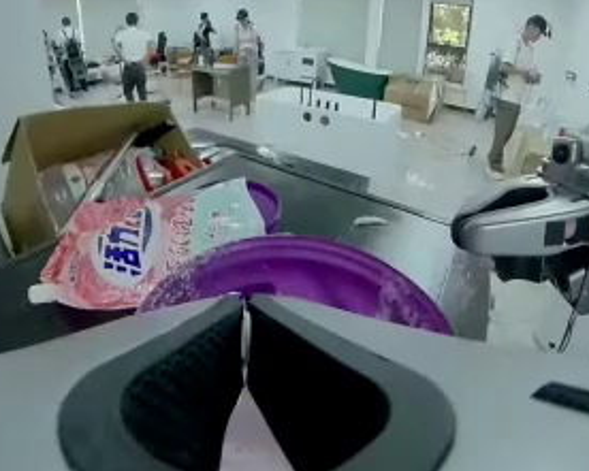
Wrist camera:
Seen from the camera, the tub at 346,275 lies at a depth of 0.2 m.
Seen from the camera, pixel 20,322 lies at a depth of 0.3 m.
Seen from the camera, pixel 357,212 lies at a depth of 0.5 m.
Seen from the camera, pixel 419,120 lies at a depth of 4.1 m.
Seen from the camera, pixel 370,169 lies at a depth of 2.9 m.
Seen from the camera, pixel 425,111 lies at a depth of 4.0 m.
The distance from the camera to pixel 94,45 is 3.7 m.
